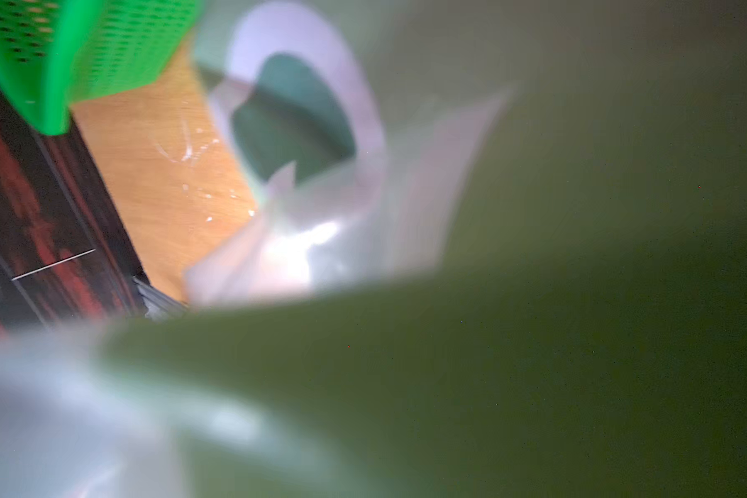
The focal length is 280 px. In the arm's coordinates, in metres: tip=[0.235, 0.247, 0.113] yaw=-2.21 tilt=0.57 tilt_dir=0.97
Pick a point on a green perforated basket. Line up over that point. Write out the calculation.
Green perforated basket: pixel (84, 42)
Going straight down, the gripper lands at: (451, 265)
Gap right in the image ≈ -0.185 m
Gap up in the image ≈ 0.109 m
Image right, in the arm's axes = (cos(yaw), sin(yaw)) = (cos(-2.21), sin(-2.21)) = (-0.597, -0.803)
Image up, in the arm's axes = (-sin(yaw), cos(yaw)) = (0.803, -0.597)
Move = gap right * image right + gap up * image up = -0.185 * (-0.597, -0.803) + 0.109 * (0.803, -0.597) = (0.198, 0.083) m
Goal = tip + move = (0.235, 0.247) + (0.198, 0.083) = (0.433, 0.330) m
Length of the move = sqrt(0.198^2 + 0.083^2) = 0.215 m
Lined up before moving (within 0.02 m)? 0.215 >= 0.02, so no
